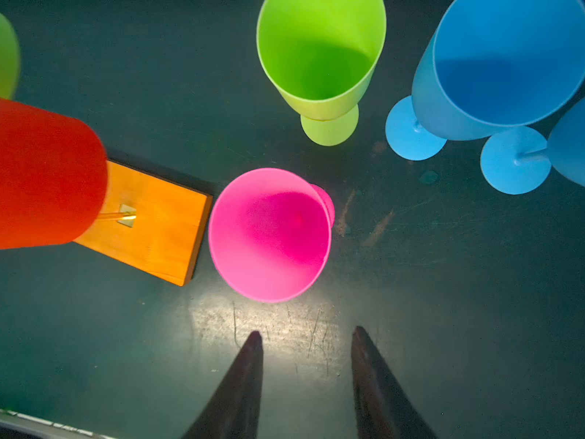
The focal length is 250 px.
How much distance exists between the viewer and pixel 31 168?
0.423 feet

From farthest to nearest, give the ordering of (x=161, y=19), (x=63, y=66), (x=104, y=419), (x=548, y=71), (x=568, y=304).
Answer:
1. (x=104, y=419)
2. (x=63, y=66)
3. (x=161, y=19)
4. (x=568, y=304)
5. (x=548, y=71)

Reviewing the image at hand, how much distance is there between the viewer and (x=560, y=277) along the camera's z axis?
0.276m

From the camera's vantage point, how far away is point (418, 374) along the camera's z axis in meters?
0.316

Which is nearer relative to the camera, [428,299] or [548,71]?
[548,71]

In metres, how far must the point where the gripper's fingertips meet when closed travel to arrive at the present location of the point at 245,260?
0.103

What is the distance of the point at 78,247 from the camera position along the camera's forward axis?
0.395m

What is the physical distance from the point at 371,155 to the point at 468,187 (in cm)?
12.0

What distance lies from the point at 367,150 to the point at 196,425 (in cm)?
29.7

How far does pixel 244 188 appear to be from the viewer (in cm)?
17.7

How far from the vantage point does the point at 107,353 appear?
1.311 ft

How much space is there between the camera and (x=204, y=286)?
361 mm

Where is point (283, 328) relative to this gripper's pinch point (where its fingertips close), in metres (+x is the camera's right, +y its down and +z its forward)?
(-0.013, 0.093, 0.246)

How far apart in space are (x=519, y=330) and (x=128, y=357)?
0.526 m

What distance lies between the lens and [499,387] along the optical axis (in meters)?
0.300

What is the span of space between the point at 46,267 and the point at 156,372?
0.233 metres

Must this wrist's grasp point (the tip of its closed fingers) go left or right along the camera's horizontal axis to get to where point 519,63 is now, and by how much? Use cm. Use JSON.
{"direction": "right", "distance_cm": 15.2}

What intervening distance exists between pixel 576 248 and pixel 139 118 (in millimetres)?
579

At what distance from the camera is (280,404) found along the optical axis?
0.354 metres

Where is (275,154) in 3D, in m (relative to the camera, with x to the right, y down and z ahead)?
(-0.022, -0.083, 0.325)

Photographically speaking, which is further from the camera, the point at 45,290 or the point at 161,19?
the point at 45,290

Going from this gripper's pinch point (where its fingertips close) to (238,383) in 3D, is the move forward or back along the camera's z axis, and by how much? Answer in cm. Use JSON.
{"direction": "back", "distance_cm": 2.6}

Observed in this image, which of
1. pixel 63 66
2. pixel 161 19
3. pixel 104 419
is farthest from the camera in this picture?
pixel 104 419

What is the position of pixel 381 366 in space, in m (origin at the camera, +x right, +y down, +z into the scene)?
(0.027, 0.041, 0.076)

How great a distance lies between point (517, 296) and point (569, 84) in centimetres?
24.8

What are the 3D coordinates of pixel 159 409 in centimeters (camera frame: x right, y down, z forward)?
(-19.3, 25.9, 39.0)

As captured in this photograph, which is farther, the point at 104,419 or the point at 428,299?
the point at 104,419
